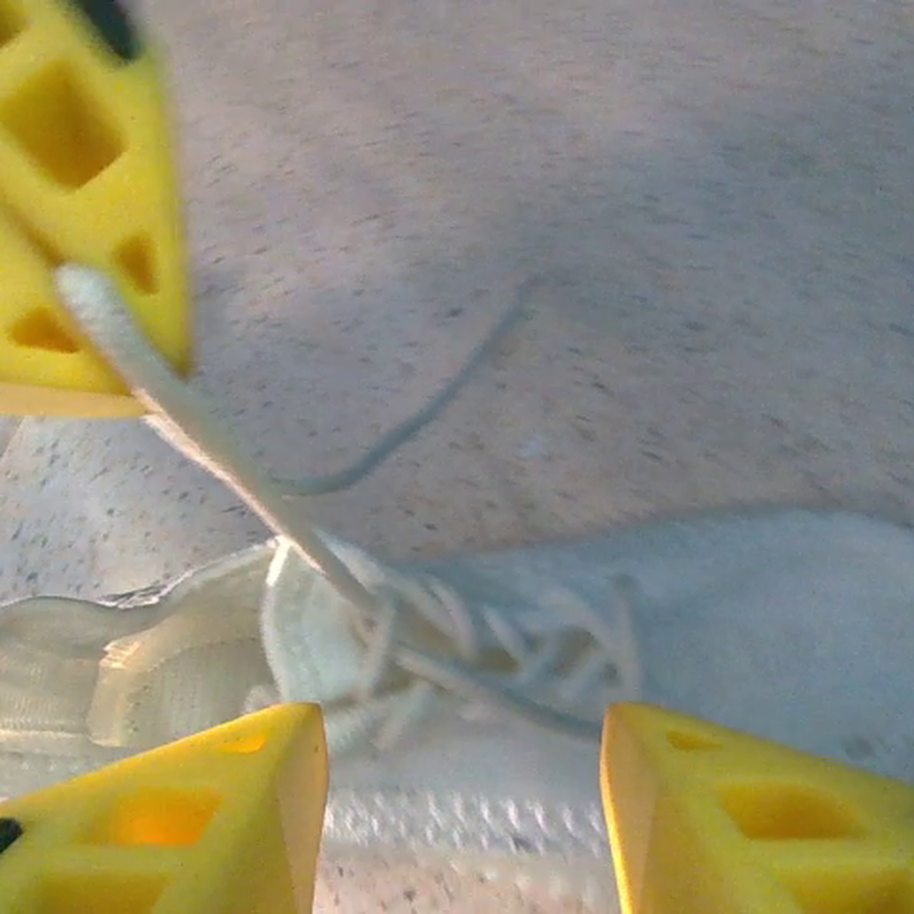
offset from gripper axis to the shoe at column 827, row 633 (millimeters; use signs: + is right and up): (88, -42)
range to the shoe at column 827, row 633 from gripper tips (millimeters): 122
